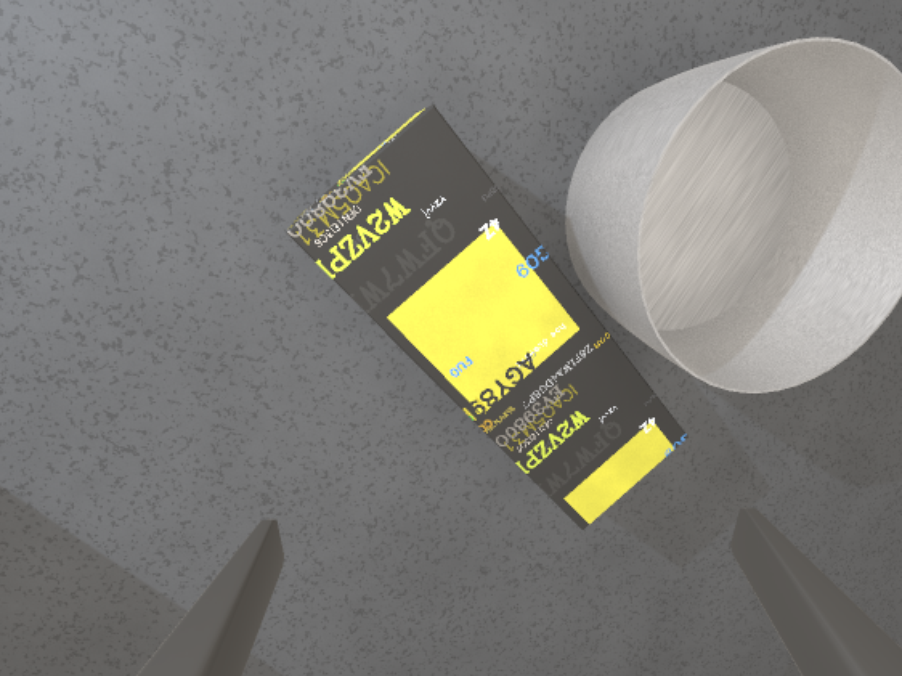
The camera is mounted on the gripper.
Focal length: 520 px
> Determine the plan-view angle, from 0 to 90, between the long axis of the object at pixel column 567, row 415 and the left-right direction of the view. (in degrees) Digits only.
50
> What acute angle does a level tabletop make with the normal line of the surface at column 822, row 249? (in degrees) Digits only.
4
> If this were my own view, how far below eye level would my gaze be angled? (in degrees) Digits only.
67
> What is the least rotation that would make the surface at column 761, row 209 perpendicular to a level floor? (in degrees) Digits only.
90
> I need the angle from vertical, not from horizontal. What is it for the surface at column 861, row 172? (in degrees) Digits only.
2
